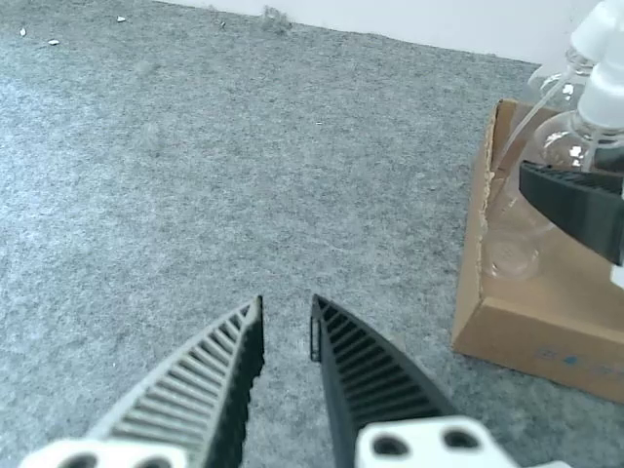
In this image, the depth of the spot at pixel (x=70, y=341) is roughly 0.25 metres.
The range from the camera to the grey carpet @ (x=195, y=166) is 0.33 metres.
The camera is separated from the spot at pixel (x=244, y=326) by 0.11 metres.
